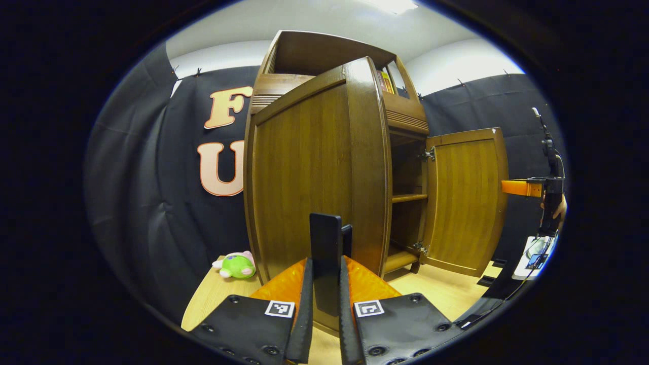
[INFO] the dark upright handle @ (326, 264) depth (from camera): 0.112 m
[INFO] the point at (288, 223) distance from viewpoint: 0.247 m
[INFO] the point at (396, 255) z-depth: 0.566 m
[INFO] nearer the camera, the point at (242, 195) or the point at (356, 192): the point at (356, 192)
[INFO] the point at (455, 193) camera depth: 0.379 m
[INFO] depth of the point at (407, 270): 0.551 m
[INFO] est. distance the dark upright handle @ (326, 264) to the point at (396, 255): 0.605 m
